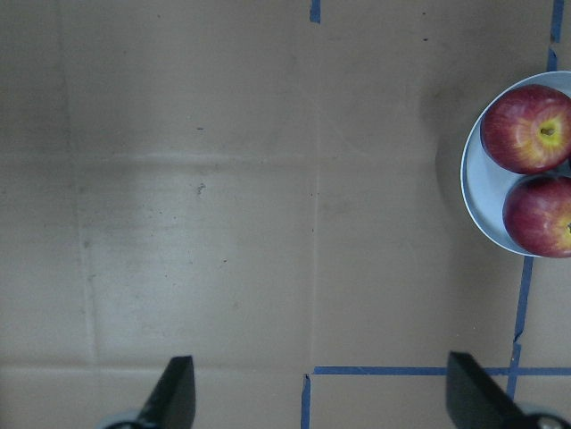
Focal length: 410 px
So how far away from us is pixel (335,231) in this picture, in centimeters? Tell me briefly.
It's about 43.7 centimetres away.
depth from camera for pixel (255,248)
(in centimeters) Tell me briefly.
Approximately 44.1 centimetres.
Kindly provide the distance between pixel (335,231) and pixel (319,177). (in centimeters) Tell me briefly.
I'd say 6.0 centimetres.
